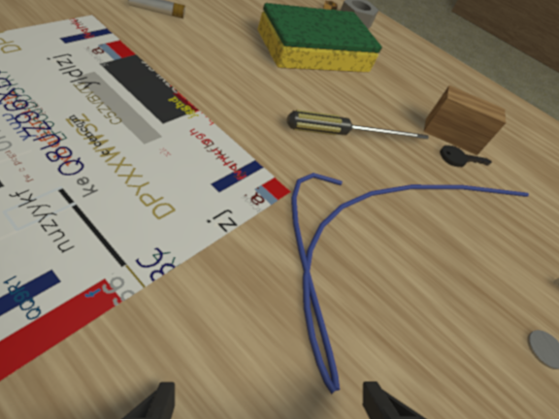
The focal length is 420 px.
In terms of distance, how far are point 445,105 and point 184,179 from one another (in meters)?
0.198

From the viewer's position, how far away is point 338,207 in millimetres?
246

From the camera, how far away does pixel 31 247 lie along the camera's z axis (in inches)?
7.02

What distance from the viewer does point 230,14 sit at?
0.366 m

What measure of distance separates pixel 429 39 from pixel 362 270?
2080 mm

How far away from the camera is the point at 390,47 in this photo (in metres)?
0.410

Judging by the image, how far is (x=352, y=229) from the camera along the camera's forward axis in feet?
0.795

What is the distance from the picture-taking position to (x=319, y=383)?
18.0 cm

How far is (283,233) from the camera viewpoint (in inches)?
8.89

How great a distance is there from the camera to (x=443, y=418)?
0.187 meters

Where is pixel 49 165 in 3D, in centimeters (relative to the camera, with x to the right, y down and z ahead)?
(-11.9, -2.3, 20.8)

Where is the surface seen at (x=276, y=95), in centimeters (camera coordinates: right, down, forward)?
(-0.3, -8.3, 30.6)

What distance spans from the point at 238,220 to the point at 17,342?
11.3 centimetres

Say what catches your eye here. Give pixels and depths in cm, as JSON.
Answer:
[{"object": "block", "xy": [464, 120], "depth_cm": 31.3}, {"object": "sponge", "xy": [317, 39], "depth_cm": 32.5}, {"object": "coin", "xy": [546, 349], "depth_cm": 22.5}, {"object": "screwdriver", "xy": [337, 125], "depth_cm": 28.5}, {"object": "key", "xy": [460, 157], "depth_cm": 31.3}]

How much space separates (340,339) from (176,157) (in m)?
0.132
